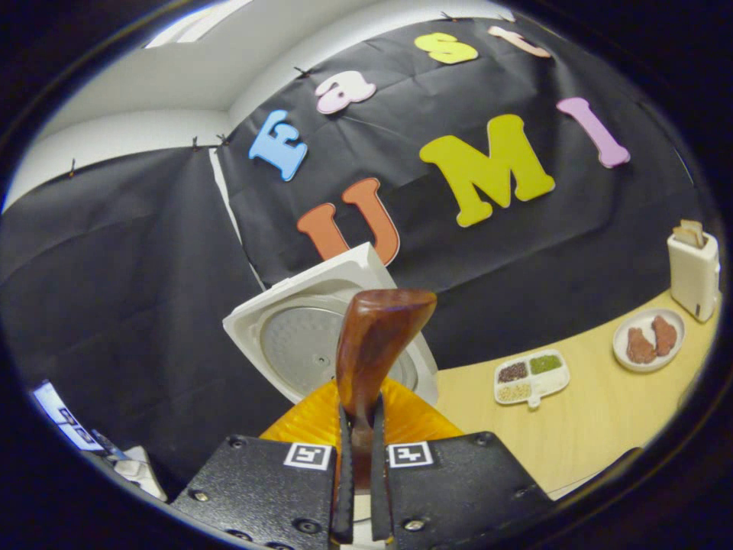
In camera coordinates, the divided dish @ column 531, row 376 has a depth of 40.6 centimeters.
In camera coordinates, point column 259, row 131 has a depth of 70.7 centimeters.
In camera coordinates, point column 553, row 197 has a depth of 52.8 centimeters.
